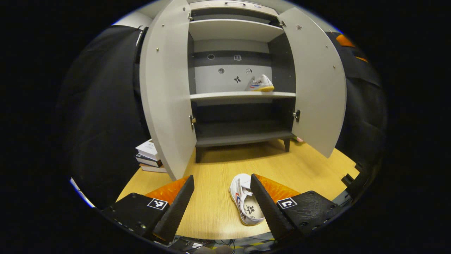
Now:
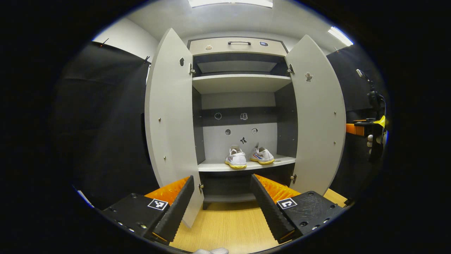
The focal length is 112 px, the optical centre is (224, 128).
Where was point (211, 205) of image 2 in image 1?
[206, 156]
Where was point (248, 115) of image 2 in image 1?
[242, 57]
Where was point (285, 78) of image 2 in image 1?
[278, 28]
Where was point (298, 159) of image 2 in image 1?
[298, 94]
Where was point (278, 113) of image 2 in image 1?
[272, 59]
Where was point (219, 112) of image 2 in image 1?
[212, 55]
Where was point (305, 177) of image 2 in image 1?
[310, 109]
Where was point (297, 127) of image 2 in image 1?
[293, 64]
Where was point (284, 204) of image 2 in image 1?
on the gripper
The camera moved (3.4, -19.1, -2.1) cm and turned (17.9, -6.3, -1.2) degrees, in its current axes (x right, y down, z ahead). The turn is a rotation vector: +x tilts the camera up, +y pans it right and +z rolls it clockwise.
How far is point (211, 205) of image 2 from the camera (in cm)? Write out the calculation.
Same point in image 1: (206, 156)
Lens distortion: too large to triangulate
Estimated depth ~ 49.5 cm
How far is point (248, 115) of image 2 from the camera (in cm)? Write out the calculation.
Same point in image 1: (242, 57)
Lens distortion: too large to triangulate
Estimated depth ~ 68.2 cm
